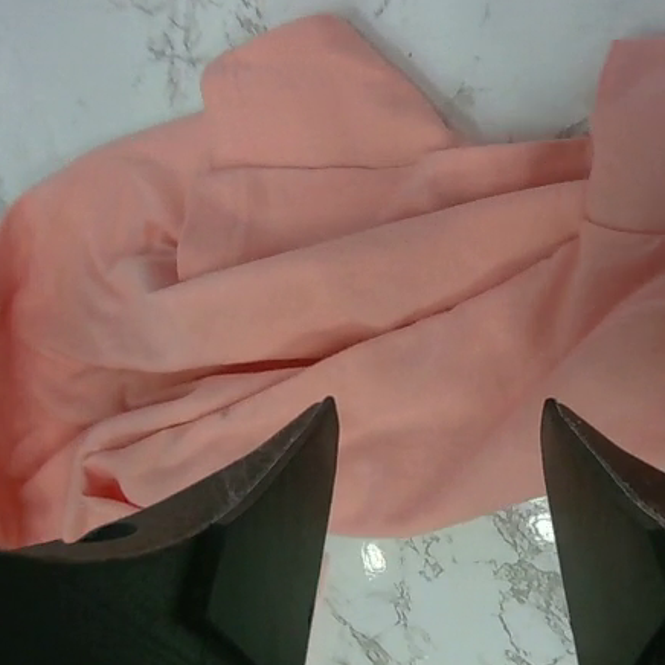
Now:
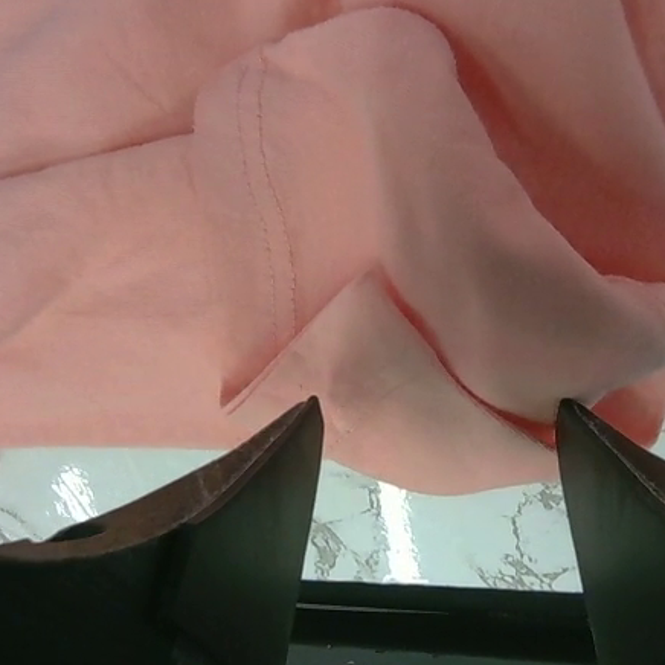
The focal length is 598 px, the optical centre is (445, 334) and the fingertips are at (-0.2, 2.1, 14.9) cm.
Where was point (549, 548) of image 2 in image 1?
[536, 640]
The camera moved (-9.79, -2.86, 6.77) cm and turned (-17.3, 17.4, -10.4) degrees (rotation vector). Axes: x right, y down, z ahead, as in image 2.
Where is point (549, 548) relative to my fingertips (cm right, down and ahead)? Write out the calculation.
In image 1: (536, 640)
Lens distortion: small
Without the rotation = (536, 640) rotated by (17.3, -17.4, 10.4) degrees = (316, 434)
Disparity in x = 316 - 549 = -233 px
Pixels from centre = 316 - 445 = -129 px
Depth = (focal length · move right - pixels from centre · move ahead) / disparity = (598 · (-9.79) - (-129) · 6.77) / (-233) = (-5854.42 - (-873.33)) / (-233) = -4981.09 / (-233) = 21.4 cm
Right of the camera = (x - centre x) · depth / focal length = (549 - 445) · 21.4 / 598 = 3.7 cm
Down from the camera = (y - centre y) · depth / focal length = (548 - 334) · 21.4 / 598 = 7.7 cm
Offset = (right, down, depth) - fingertips = (3.7, 7.7, 21.4) - (-0.2, 2.1, 14.9) = (3.9, 5.6, 6.5) cm
Would closing now pinch that exact spot? no
